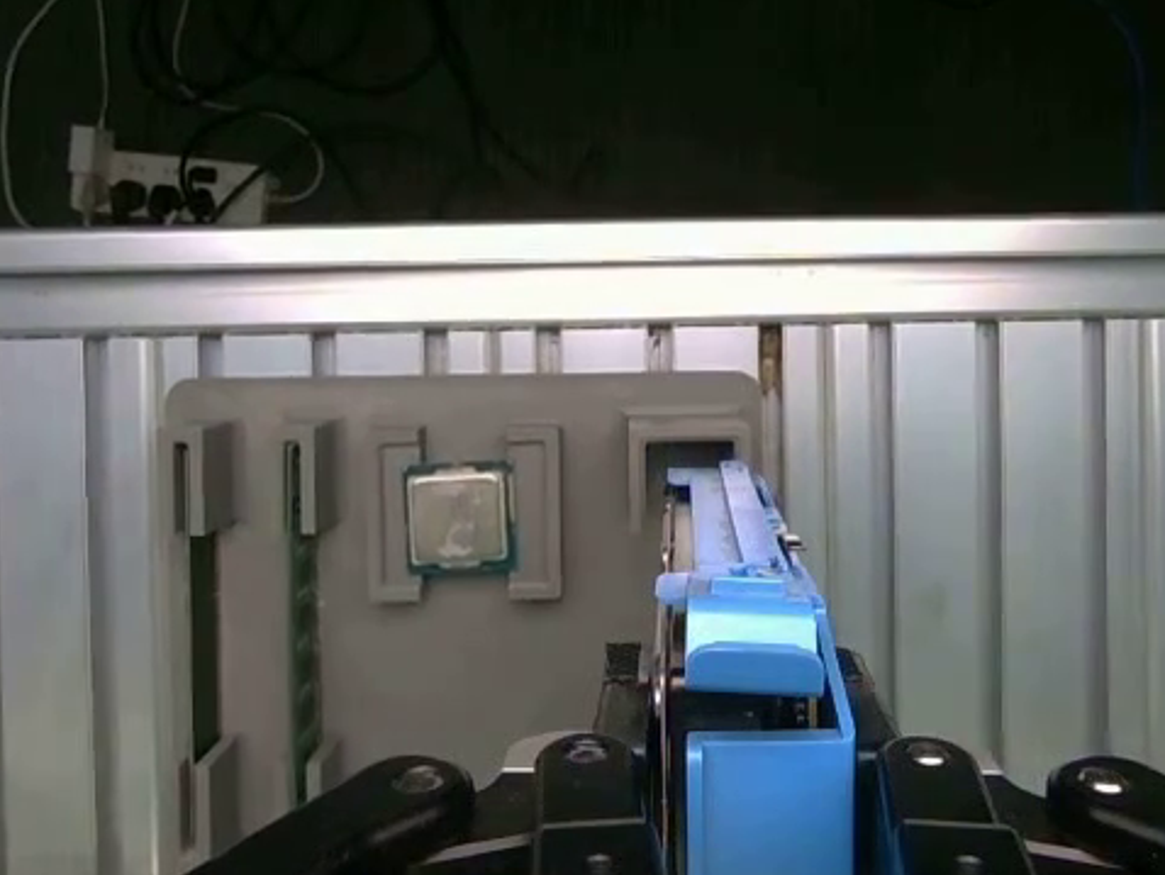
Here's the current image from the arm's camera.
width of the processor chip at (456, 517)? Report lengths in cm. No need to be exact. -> 4 cm
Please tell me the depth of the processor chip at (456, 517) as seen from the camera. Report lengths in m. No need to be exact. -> 0.32 m
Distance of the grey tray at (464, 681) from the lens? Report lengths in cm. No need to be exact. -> 34 cm
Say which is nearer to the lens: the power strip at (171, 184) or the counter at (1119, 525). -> the counter
